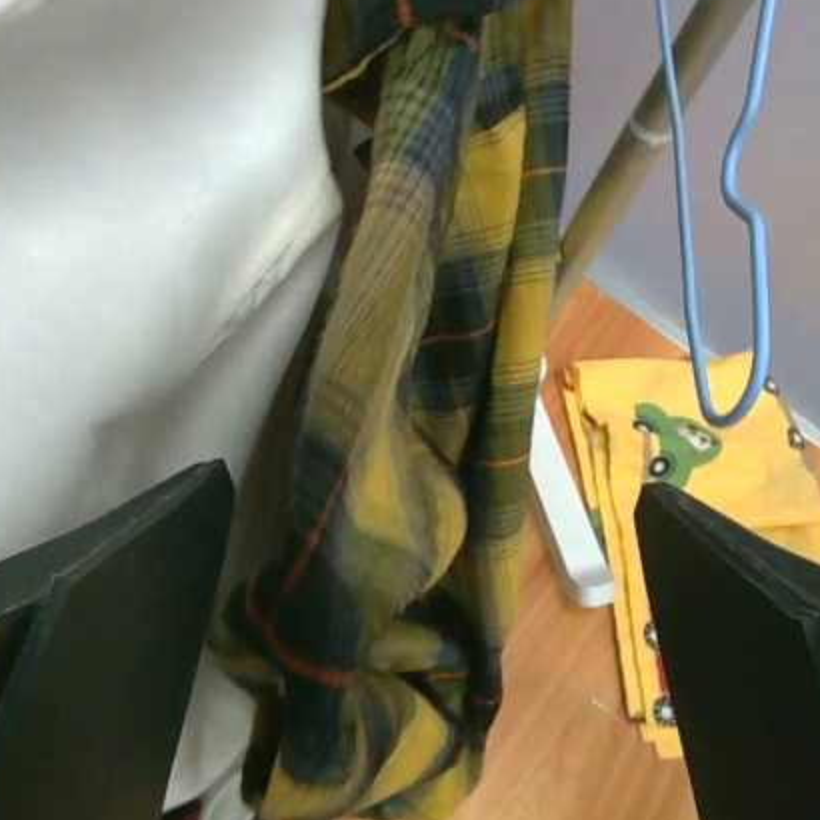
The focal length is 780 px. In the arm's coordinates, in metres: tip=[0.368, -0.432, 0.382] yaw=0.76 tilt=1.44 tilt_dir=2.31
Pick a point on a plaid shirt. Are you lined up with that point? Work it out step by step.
Plaid shirt: pixel (465, 5)
Spot straight below the gripper: (390, 580)
Offset right in the image ≈ -0.002 m
Offset up in the image ≈ 0.092 m
Image right, in the arm's axes = (cos(yaw), sin(yaw)) = (cos(0.76), sin(0.76)) = (0.725, 0.689)
Image up, in the arm's axes = (-sin(yaw), cos(yaw)) = (-0.689, 0.725)
Move = offset right × image right + offset up × image up = -0.002 × (0.725, 0.689) + 0.092 × (-0.689, 0.725) = (-0.065, 0.065) m
Target = tip + move = (0.368, -0.432) + (-0.065, 0.065) = (0.303, -0.367) m
Distance to move = √((-0.065)² + 0.065²) = 0.092 m
Lined up (within 0.02 m)? 0.092 ≥ 0.02, so no
